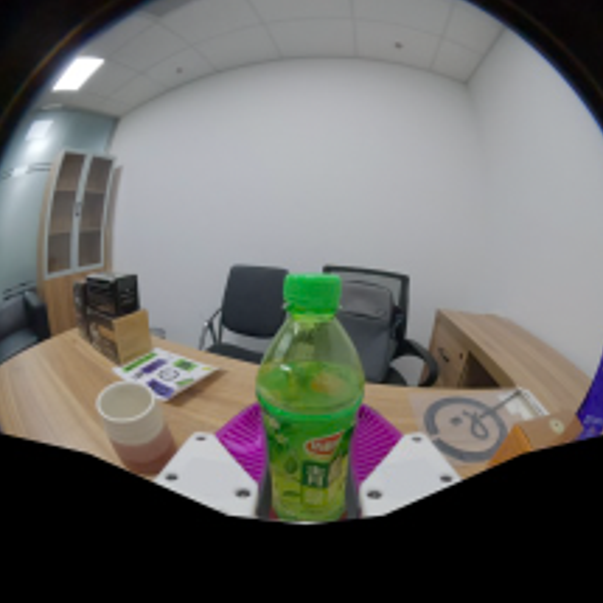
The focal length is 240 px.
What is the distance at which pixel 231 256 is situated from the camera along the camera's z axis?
1551mm

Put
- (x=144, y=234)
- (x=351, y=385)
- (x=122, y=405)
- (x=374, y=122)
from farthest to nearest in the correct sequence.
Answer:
(x=144, y=234), (x=374, y=122), (x=122, y=405), (x=351, y=385)

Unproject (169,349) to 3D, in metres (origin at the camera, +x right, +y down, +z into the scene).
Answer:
(-0.287, 0.103, 0.472)

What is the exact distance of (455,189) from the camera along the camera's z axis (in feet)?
3.79

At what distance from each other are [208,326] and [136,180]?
63.56 inches

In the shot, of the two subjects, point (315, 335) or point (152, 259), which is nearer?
point (315, 335)

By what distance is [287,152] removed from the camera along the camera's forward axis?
1.33 metres

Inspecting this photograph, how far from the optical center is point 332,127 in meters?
1.24

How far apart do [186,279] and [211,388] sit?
4.958 ft

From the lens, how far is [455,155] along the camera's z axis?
43.16 inches

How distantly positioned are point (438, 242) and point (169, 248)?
6.113 feet

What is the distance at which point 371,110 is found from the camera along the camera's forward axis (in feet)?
3.78

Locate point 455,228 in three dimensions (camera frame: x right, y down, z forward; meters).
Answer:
(0.922, -0.439, 1.209)

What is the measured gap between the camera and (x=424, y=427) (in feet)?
0.94

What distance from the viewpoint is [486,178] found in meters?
1.07

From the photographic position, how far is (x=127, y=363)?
374mm

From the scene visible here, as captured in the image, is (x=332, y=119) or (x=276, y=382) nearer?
(x=276, y=382)

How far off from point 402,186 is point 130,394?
4.934 ft

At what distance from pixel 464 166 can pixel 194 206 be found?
1844 millimetres

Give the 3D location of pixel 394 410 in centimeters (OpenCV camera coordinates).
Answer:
(14.3, 17.0, 33.4)

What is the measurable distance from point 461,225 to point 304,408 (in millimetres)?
1548

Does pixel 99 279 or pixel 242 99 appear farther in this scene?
pixel 242 99

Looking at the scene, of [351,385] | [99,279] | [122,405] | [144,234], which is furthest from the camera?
[144,234]
